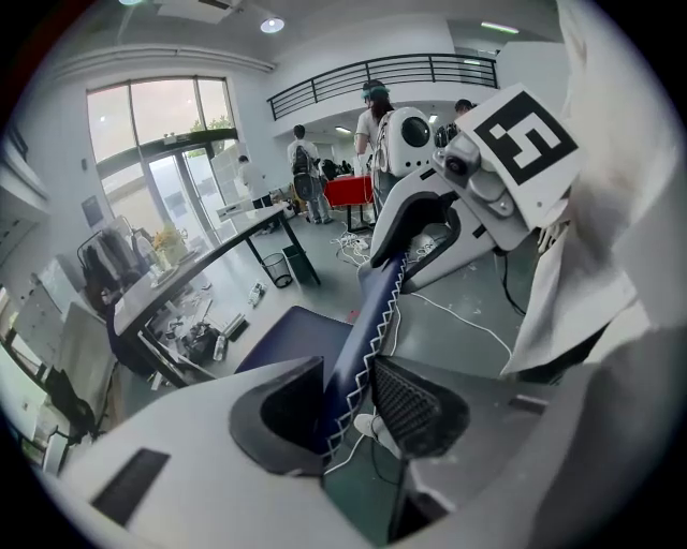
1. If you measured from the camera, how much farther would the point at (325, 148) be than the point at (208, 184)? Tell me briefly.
Approximately 2.53m.
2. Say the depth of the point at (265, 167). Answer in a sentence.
That's 3.88m.
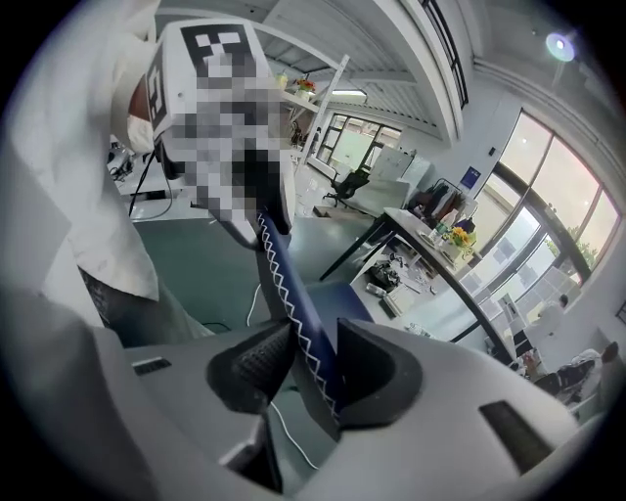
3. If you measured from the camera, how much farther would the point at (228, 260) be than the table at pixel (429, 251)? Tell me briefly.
Approximately 0.41m.
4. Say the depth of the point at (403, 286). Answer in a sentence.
That's 1.43m.
